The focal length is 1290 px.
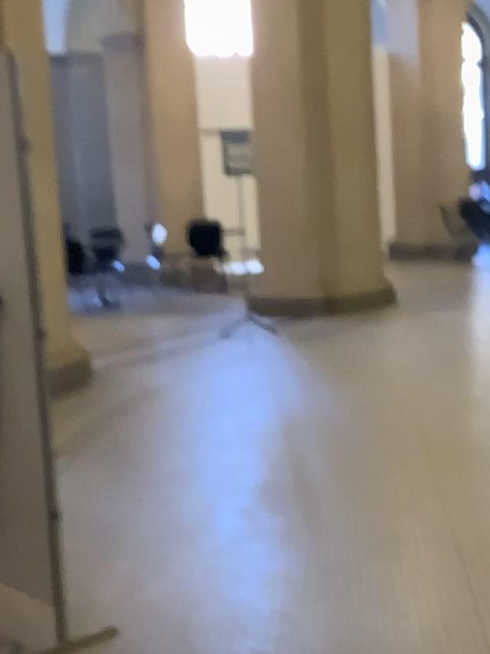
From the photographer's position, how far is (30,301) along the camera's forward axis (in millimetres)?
4325

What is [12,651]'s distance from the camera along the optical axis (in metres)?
4.19

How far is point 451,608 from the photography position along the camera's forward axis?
4243 mm

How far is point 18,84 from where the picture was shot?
418cm
